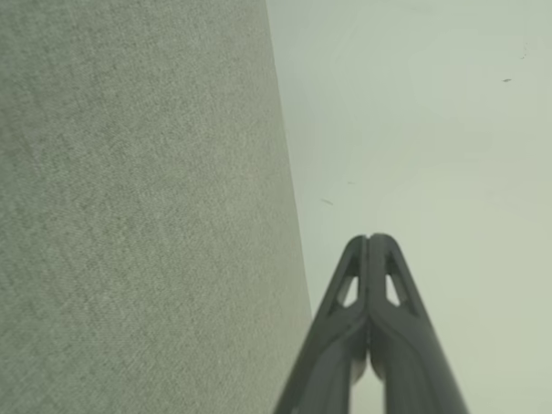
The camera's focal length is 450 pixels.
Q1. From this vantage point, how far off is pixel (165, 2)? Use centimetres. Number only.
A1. 24.5

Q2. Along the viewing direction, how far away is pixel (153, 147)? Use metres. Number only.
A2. 0.232

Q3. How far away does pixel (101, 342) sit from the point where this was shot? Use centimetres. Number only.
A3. 19.6

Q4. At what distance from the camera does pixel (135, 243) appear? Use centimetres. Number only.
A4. 21.7

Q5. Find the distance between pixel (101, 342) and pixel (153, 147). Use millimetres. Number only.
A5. 94

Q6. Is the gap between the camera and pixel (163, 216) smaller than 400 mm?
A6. yep

